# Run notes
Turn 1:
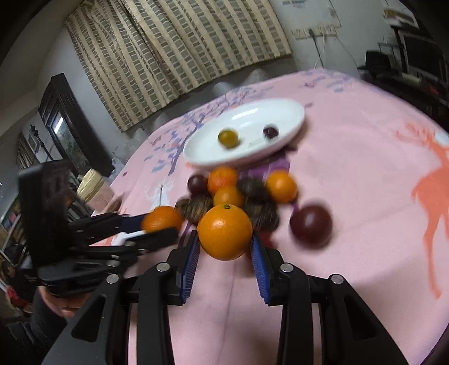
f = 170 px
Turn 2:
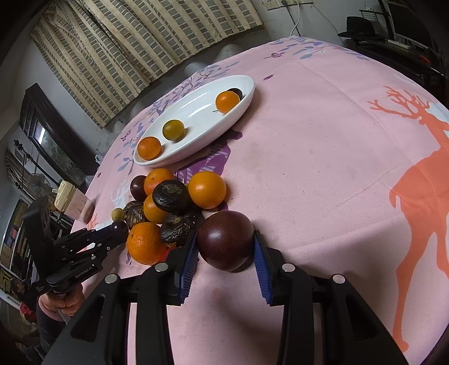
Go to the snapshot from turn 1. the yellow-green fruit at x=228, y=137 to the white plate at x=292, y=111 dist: 14.6 cm
